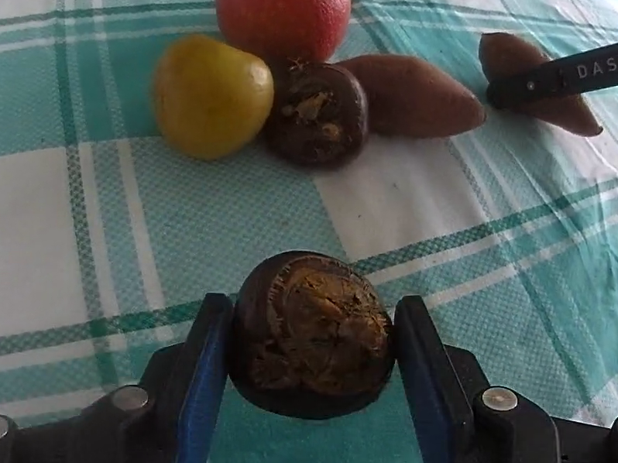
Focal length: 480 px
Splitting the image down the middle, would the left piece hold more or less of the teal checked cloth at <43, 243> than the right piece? More
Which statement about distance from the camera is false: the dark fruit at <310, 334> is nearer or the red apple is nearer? The red apple is nearer
